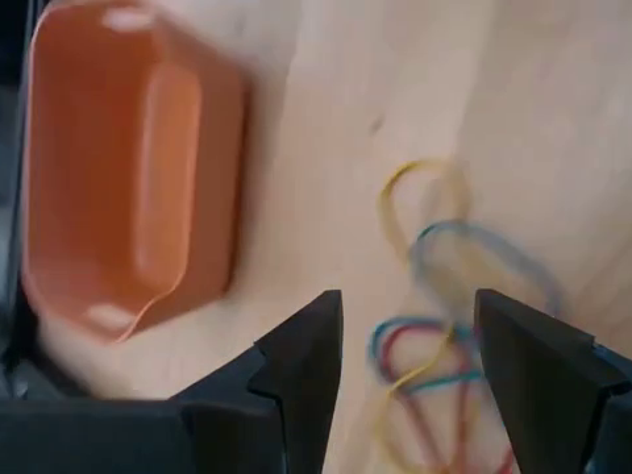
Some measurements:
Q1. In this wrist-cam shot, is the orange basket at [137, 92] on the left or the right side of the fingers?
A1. That's left.

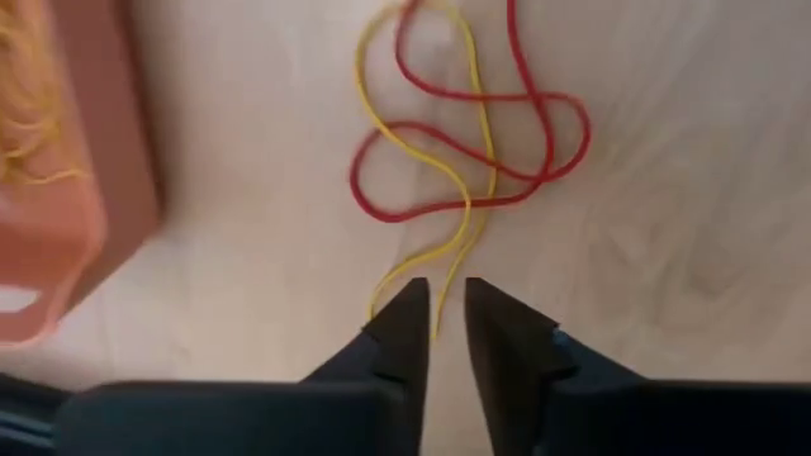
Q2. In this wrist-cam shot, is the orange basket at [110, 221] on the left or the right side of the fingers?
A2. That's left.

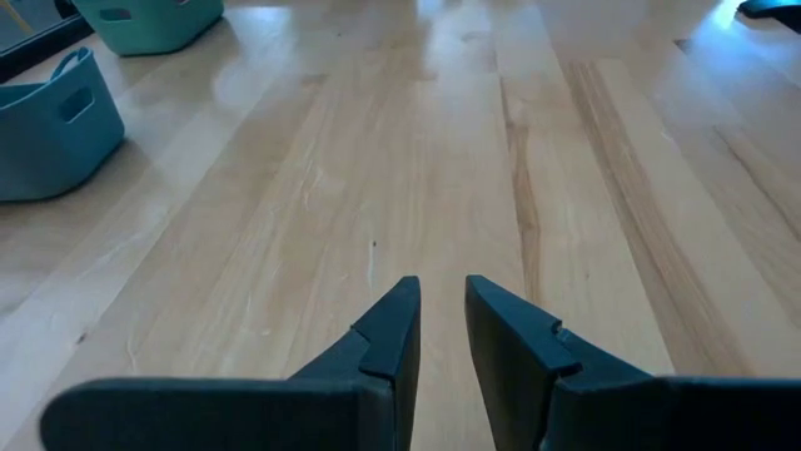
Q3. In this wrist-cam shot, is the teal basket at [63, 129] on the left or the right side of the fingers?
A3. That's left.

